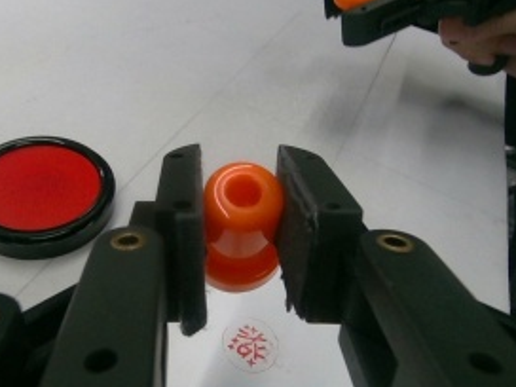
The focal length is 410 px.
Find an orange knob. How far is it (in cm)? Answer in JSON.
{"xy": [241, 186], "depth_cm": 9.4}
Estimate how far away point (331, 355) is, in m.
0.172
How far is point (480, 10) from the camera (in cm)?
21.3
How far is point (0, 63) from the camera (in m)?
0.267
